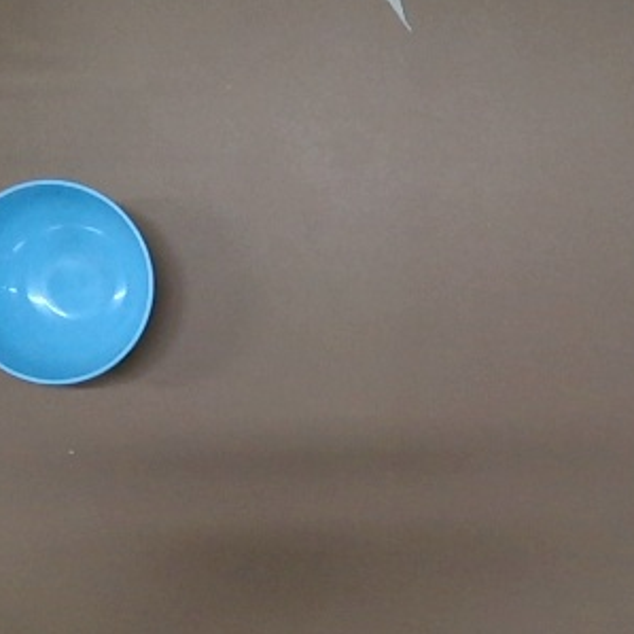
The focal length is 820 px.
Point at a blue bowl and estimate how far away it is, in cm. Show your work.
Location: (51, 266)
Opposite edges: (53, 181), (53, 382)
Apparent span = 382 − 181 = 201 px
True span ≈ 13.5 cm
Depth = focal length × true span ÷ apparent span = 820 × 13.5 ÷ 201 = 55.1 cm
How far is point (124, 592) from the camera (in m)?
0.614
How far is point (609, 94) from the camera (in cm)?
57.6
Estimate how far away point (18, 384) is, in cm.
60.2
